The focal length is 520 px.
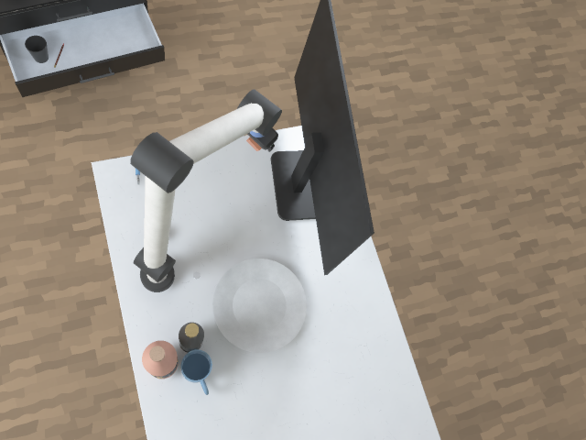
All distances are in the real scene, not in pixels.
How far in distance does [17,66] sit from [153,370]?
5.308 ft

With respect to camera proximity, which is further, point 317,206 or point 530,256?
point 530,256

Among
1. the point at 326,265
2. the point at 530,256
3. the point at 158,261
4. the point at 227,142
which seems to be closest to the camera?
the point at 227,142

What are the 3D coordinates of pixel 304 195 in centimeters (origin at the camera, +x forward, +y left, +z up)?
(155.1, -3.4, 7.2)

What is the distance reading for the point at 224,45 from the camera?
276.2 cm

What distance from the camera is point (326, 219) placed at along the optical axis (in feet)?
4.36

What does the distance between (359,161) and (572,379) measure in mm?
2089

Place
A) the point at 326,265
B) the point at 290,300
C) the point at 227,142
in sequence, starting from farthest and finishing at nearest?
1. the point at 290,300
2. the point at 326,265
3. the point at 227,142

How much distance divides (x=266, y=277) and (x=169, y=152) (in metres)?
0.70

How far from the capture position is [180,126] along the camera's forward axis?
8.408 ft

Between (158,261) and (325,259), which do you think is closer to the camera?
(158,261)

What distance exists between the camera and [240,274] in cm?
143.7

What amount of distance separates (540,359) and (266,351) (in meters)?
1.75

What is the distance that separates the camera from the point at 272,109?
108.1cm

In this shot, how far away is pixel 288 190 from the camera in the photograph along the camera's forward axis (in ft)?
5.08

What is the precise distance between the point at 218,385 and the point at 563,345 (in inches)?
77.61

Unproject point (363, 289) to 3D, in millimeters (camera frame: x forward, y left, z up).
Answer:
(1503, -201, -198)

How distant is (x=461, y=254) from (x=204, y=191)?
1.60 metres

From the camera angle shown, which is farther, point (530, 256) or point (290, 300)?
point (530, 256)

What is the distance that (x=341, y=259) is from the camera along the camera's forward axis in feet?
4.04

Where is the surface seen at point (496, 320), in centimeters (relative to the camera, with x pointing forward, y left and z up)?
(255.5, -99.3, -48.9)

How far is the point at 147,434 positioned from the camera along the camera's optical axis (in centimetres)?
127.7

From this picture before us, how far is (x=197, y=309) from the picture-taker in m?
1.40
